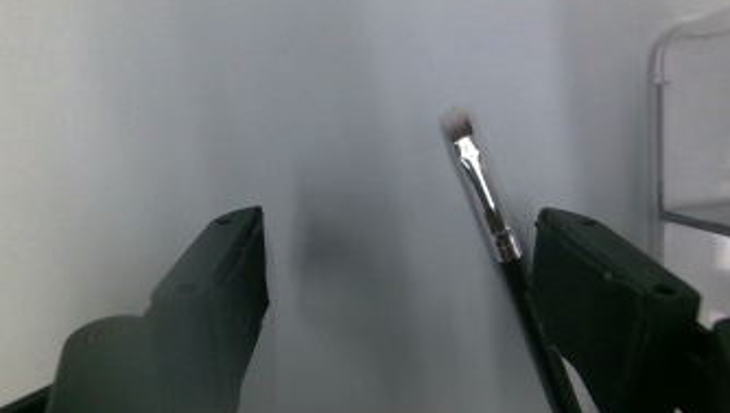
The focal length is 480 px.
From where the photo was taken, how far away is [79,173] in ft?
0.366

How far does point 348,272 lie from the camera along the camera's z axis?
0.115 metres

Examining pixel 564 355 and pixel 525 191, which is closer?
pixel 564 355

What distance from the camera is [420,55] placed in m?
0.108

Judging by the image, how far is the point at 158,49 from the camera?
0.108 m

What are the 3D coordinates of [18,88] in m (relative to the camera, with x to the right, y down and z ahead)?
(-0.081, -0.027, 0.109)

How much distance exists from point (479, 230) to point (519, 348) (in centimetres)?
3.2

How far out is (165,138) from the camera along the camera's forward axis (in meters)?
0.110

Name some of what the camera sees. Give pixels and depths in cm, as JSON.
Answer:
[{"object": "small makeup brush", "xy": [490, 213], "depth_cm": 11.3}]

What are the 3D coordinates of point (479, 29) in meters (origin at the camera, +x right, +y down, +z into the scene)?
(0.026, -0.040, 0.108)

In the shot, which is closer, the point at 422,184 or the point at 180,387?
the point at 180,387

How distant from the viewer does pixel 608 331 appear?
7.1 cm

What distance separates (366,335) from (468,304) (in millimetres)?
26

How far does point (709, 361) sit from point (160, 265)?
0.108 m

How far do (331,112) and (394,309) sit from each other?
50mm

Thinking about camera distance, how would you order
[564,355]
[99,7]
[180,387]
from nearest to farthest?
1. [180,387]
2. [564,355]
3. [99,7]

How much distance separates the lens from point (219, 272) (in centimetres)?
6.8

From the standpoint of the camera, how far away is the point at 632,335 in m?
0.065
